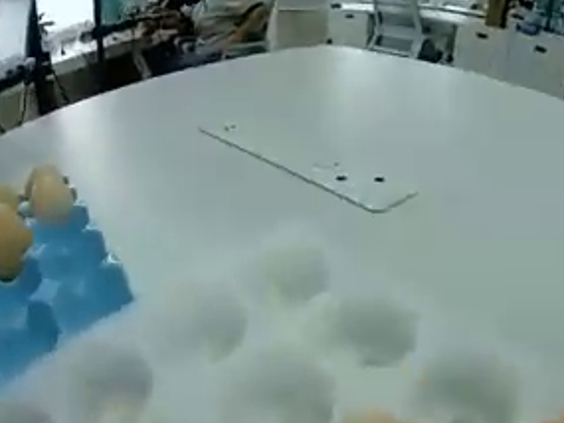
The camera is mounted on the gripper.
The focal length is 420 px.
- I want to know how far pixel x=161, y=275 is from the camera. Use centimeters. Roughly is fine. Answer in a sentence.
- In this image, the depth of pixel x=161, y=275 is roughly 19 centimeters.
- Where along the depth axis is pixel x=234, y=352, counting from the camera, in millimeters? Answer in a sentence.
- The range from the camera to pixel x=234, y=352 is 151 millimeters.
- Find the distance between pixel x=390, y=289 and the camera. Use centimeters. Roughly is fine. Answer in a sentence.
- The range from the camera to pixel x=390, y=289 is 18 centimeters.
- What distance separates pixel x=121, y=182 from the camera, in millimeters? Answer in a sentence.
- The distance between the lens and pixel x=121, y=182 is 309 millimeters.
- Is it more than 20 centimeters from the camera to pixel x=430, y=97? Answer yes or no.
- yes
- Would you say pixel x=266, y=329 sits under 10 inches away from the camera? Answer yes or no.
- yes
